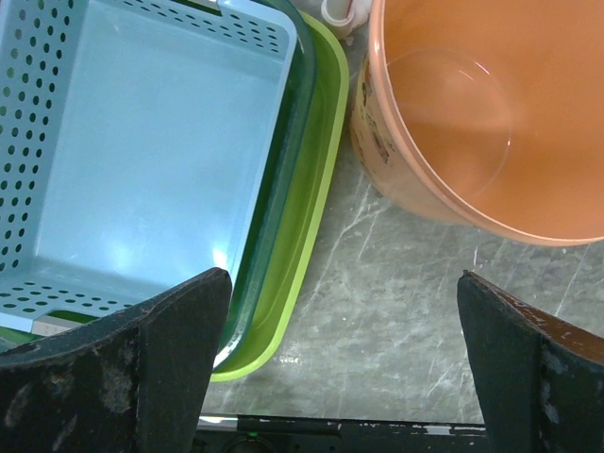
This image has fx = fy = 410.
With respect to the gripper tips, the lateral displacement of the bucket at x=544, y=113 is 20 cm right.
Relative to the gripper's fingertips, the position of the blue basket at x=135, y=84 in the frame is higher.
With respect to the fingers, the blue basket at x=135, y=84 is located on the left.
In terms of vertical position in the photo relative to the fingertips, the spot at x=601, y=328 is further down.
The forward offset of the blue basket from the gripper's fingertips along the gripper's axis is 27 cm.
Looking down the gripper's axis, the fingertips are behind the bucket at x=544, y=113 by 29 cm.
